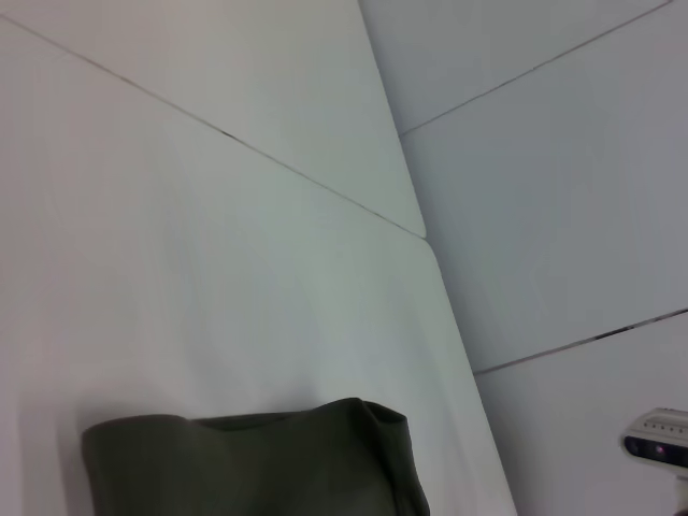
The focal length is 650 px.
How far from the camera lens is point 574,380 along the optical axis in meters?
0.852

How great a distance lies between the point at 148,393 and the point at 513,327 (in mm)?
640

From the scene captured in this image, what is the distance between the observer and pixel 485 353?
91.0 cm

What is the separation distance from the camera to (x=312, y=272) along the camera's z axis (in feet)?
1.881

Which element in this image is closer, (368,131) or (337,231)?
(337,231)

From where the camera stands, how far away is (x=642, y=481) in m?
0.802

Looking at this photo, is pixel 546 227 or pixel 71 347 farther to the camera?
pixel 546 227

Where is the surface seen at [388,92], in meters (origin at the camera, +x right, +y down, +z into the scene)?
(0.081, -0.267, 1.034)

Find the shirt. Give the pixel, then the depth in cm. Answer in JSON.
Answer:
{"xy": [259, 463], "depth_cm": 39.5}

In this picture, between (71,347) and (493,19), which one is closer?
(71,347)

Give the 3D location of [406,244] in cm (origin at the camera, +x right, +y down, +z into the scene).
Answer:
(9.1, -2.3, 85.0)

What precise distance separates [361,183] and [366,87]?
0.226 meters

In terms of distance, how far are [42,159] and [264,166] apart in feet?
0.791

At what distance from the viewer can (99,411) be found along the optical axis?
324 mm

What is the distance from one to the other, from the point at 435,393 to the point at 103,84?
1.602 ft

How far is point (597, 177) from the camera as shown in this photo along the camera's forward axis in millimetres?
868

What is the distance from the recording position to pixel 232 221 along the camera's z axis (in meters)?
0.494

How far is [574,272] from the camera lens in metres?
0.868
